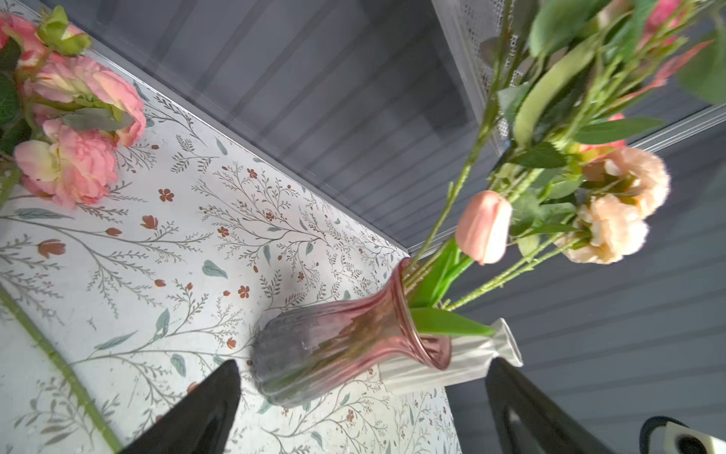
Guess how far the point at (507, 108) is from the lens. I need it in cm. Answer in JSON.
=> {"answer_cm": 17}
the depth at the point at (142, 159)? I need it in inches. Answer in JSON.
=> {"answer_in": 12}
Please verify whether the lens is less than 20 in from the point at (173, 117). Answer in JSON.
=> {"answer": true}
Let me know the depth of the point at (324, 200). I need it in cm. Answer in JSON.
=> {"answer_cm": 59}
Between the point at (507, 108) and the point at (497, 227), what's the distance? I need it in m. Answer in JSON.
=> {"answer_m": 0.08}
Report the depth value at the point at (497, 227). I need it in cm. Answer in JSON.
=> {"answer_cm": 16}
